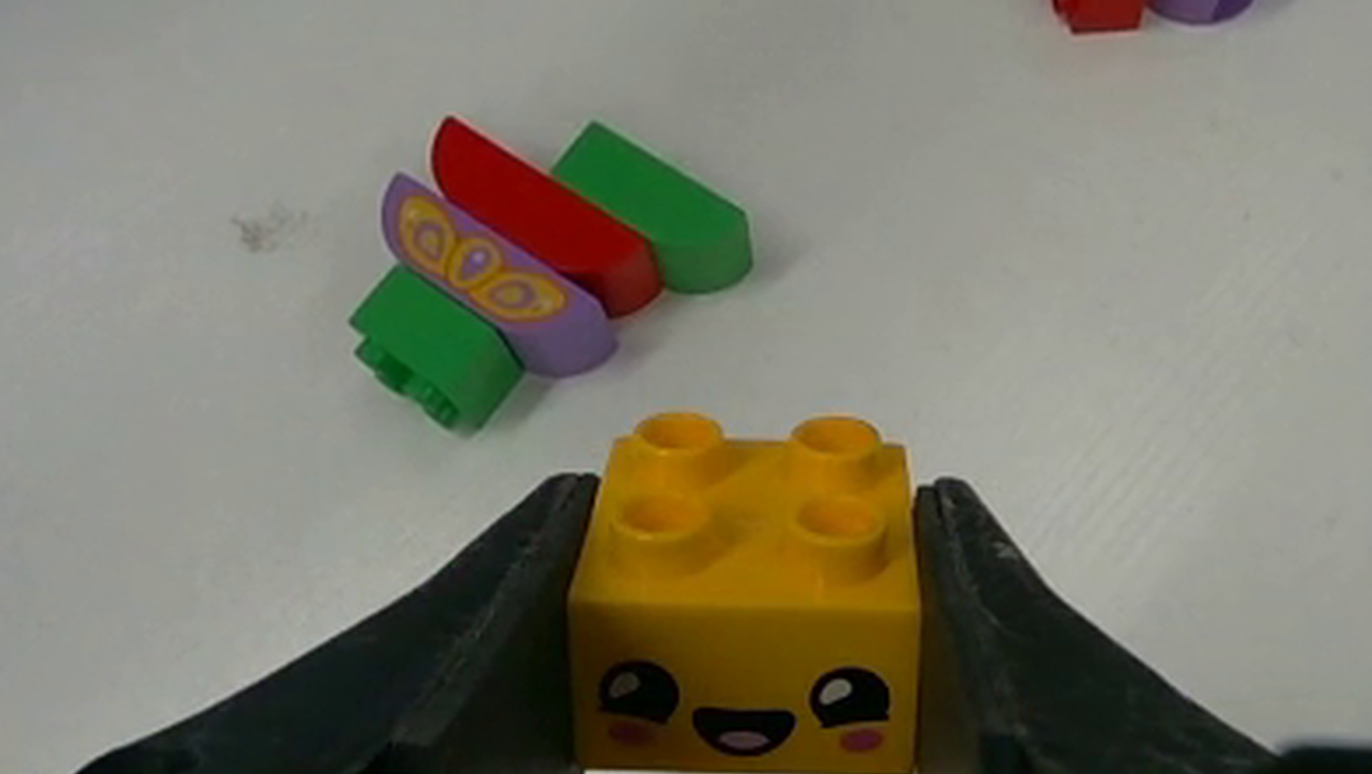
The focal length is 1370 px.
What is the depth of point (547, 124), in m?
0.376
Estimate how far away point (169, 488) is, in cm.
34.3
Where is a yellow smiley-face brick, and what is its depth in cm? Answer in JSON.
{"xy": [747, 590], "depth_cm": 11.9}
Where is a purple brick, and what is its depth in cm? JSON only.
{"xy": [561, 334], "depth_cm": 32.7}
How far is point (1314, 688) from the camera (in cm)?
31.7
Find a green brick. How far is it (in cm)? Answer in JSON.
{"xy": [701, 232], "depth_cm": 33.1}
